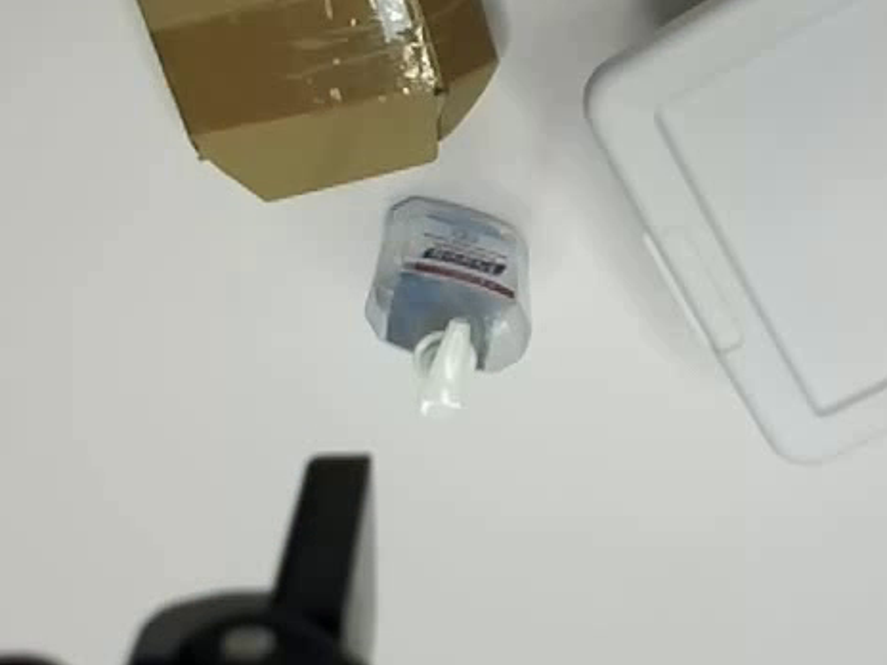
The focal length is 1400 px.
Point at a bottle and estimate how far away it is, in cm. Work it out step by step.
Location: (448, 302)
Endpoints: (367, 307), (526, 307)
Span in pixels = 526 - 367 = 159 px
Physical span ~ 7.0 cm
Distance from the camera = focal length * physical span / span in pixels = 1400 * 7.0 / 159 = 61.6 cm
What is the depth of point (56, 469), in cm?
75.0
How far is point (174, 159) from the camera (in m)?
0.68
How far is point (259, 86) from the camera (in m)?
0.62
